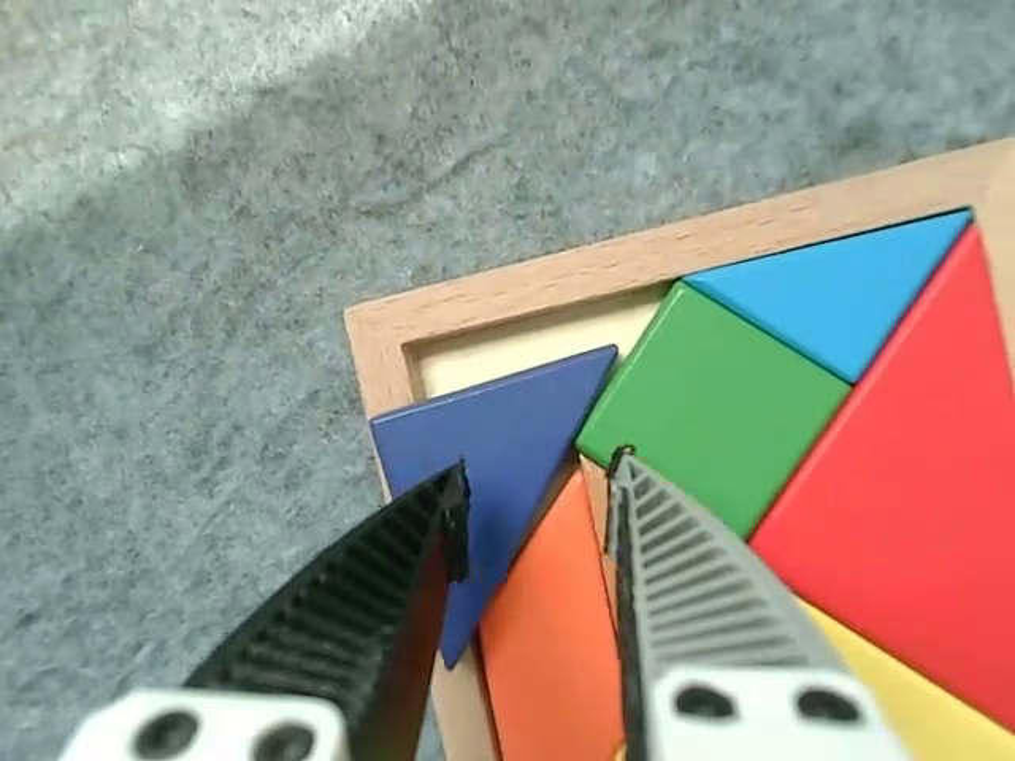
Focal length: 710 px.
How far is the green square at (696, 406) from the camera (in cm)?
12.1
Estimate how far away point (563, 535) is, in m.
0.132
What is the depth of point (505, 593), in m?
0.134
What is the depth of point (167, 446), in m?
0.156
